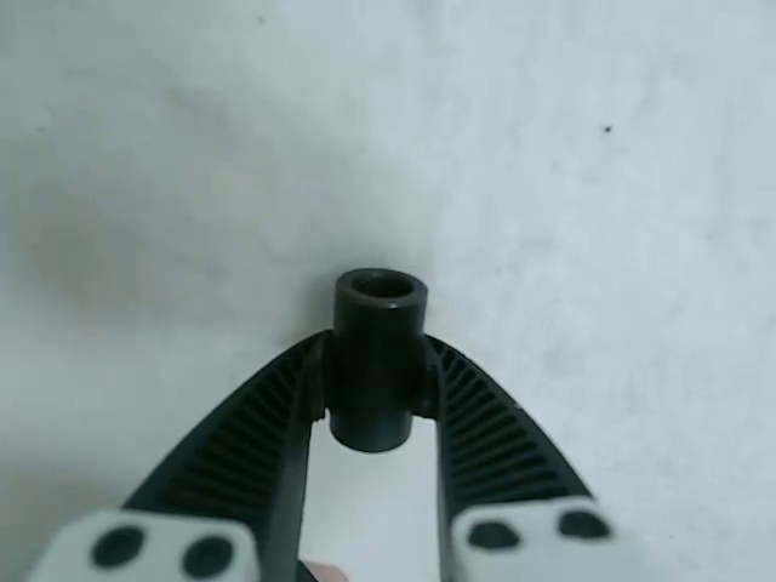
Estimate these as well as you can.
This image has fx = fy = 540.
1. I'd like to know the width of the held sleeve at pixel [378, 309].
approximately 22 millimetres
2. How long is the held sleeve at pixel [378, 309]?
approximately 43 millimetres
